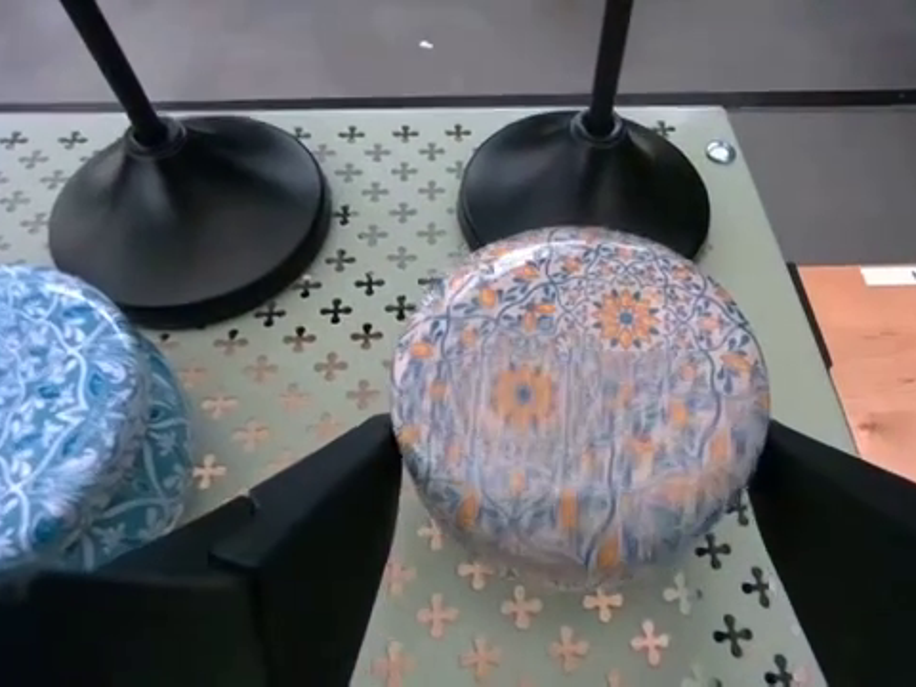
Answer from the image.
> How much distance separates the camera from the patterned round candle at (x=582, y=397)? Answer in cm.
roughly 10.2 cm
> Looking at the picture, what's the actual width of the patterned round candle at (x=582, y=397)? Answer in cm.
roughly 6.1 cm
